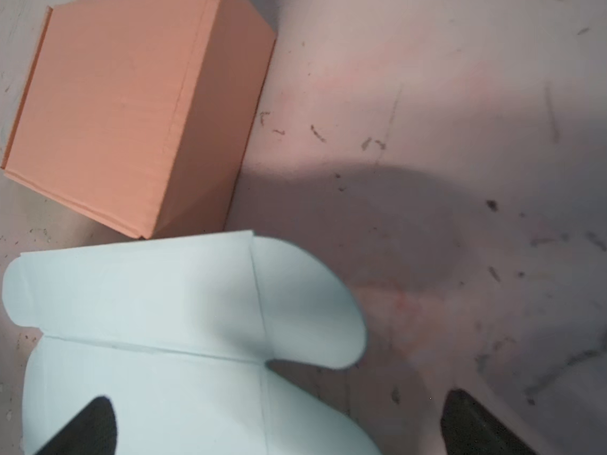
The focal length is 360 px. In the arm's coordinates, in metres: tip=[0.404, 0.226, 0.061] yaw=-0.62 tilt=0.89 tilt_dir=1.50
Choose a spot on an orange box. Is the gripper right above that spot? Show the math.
Orange box: pixel (135, 115)
Where the gripper would land: (338, 383)
Gap right in the picture ≈ -0.071 m
Gap up in the picture ≈ 0.101 m
Picture right, in the arm's axes = (cos(yaw), sin(yaw)) = (cos(-0.62), sin(-0.62)) = (0.814, -0.581)
Picture up, in the arm's axes = (-sin(yaw), cos(yaw)) = (0.581, 0.814)
Move = gap right × picture right + gap up × picture up = -0.071 × (0.814, -0.581) + 0.101 × (0.581, 0.814) = (0.001, 0.123) m
Target = tip + move = (0.404, 0.226) + (0.001, 0.123) = (0.405, 0.349) m
Distance to move = √(0.001² + 0.123²) = 0.123 m
Lined up (within 0.02 m)? 0.123 ≥ 0.02, so no
